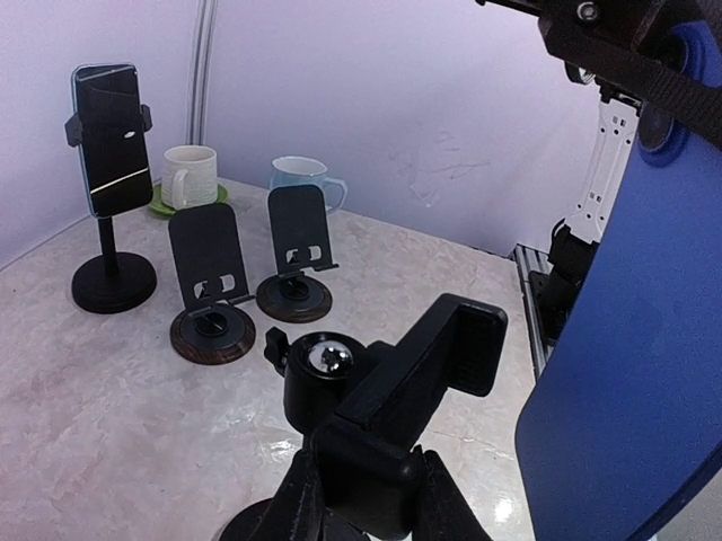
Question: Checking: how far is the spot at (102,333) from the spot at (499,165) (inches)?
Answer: 27.3 in

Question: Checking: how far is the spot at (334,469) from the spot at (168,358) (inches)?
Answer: 13.4 in

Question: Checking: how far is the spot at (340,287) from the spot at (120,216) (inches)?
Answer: 15.1 in

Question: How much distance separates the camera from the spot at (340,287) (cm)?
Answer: 52.8 cm

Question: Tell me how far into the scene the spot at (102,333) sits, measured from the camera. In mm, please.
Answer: 364 mm

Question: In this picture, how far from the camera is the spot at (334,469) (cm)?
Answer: 8.0 cm

